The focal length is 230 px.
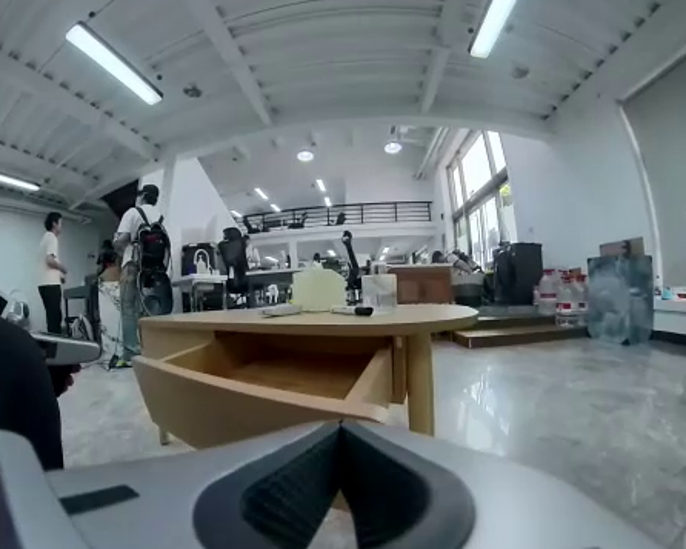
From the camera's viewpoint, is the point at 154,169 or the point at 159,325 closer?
the point at 159,325

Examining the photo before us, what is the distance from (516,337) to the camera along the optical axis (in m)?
1.777

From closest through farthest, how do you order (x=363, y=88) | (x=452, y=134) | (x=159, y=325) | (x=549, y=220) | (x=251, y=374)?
(x=251, y=374) < (x=159, y=325) < (x=363, y=88) < (x=549, y=220) < (x=452, y=134)

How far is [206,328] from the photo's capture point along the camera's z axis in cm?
41.5

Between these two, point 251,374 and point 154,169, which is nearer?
point 251,374

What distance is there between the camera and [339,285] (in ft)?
1.967

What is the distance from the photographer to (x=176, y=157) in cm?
283.0

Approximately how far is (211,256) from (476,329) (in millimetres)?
3363

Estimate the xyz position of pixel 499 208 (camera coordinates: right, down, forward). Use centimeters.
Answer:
(350.9, -157.6, 468.9)

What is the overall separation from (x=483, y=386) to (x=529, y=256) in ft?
8.794

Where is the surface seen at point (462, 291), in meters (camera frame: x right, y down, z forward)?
(1.513, 0.190, 2.762)

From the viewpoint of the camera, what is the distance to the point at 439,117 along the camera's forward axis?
2.603 meters

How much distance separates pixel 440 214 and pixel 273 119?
5.330 m

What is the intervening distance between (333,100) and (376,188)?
402.1 centimetres

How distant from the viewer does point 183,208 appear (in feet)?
10.096

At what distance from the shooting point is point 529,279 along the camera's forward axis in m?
2.723

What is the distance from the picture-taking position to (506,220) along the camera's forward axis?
14.826 feet
